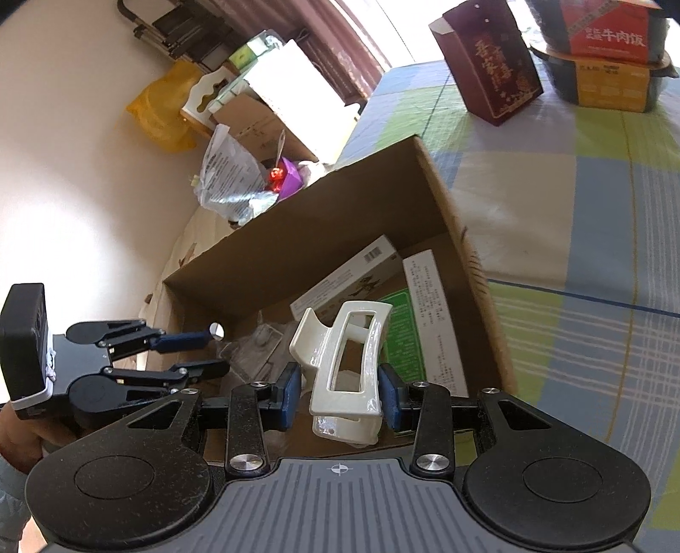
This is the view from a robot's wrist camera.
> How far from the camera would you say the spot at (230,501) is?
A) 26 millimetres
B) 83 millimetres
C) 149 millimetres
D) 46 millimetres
D)
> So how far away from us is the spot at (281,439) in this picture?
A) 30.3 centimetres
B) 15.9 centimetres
A)
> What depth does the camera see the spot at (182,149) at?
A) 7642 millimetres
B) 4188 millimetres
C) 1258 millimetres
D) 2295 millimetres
C)
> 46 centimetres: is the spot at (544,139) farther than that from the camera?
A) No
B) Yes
A)
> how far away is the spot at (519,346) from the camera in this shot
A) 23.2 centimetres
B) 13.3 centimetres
A)
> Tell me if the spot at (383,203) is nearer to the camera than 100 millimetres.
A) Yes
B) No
B)
